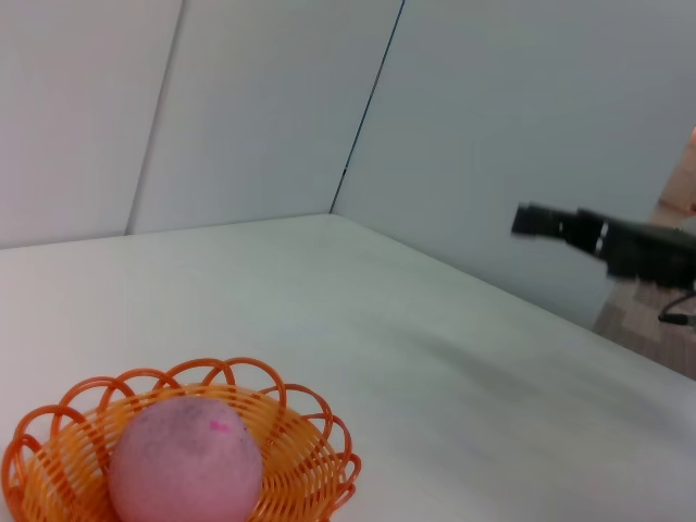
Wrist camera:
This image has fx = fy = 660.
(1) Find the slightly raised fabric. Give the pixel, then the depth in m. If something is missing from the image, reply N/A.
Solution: N/A
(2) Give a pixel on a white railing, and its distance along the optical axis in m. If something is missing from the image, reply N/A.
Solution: N/A
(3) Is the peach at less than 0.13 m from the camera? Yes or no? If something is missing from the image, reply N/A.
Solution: no
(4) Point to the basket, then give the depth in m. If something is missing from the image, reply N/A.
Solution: (x=310, y=450), 0.355 m
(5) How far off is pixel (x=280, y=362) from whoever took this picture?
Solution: around 0.459 m
